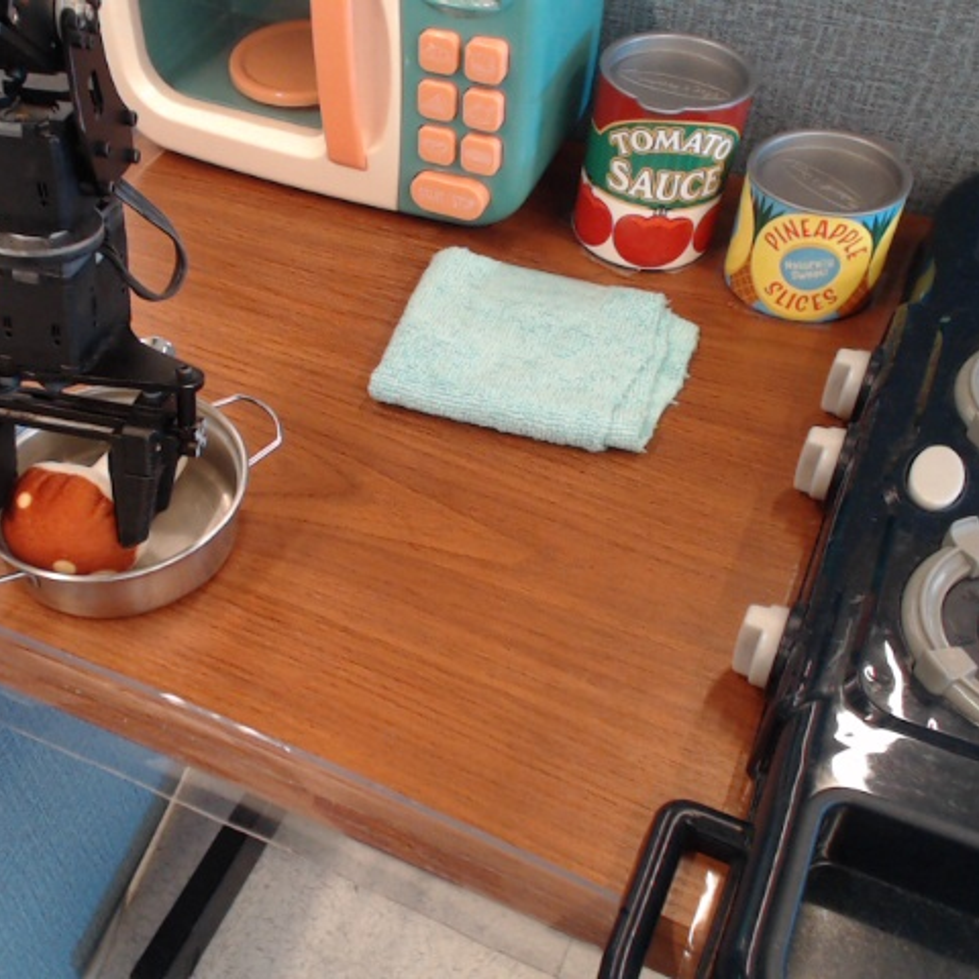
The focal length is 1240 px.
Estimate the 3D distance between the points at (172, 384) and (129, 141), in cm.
7.6
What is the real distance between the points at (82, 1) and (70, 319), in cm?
9.3
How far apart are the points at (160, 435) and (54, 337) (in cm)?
4.6
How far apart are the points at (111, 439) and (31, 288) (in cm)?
5.4
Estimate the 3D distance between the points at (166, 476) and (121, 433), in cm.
3.7
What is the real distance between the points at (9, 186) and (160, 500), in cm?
12.5
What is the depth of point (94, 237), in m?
0.374
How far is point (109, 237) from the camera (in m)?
0.398
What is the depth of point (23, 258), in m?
0.363
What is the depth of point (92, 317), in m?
0.397
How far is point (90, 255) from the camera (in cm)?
38.7
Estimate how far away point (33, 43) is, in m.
0.317
